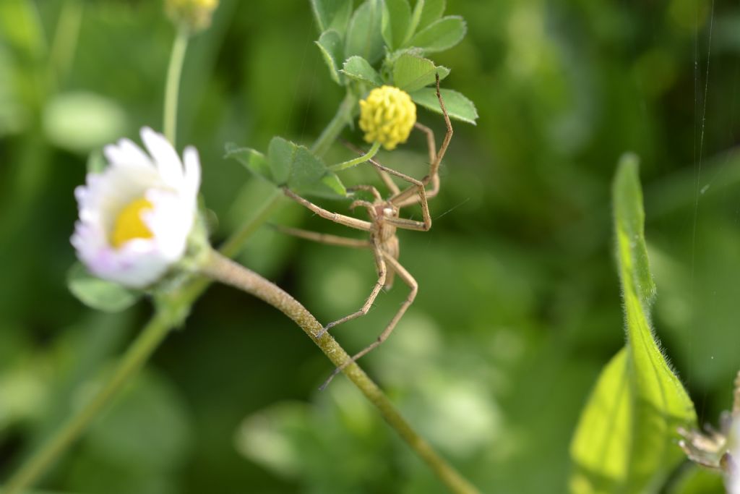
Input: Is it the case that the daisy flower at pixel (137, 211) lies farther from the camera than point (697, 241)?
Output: nope
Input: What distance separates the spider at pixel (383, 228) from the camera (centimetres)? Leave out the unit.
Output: 13.7
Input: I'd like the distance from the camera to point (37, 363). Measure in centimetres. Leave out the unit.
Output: 22.4
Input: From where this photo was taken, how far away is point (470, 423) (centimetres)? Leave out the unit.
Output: 19.4
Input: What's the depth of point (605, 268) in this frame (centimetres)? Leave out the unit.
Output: 22.3
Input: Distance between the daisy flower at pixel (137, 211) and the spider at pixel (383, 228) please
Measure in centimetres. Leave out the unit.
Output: 3.4
